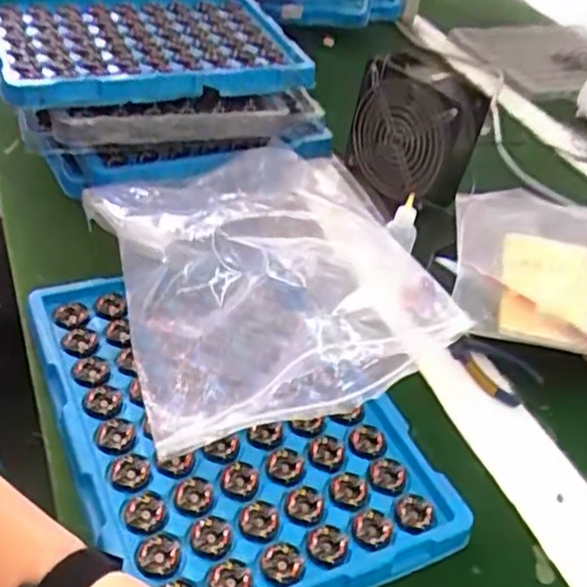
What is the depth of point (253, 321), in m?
0.604
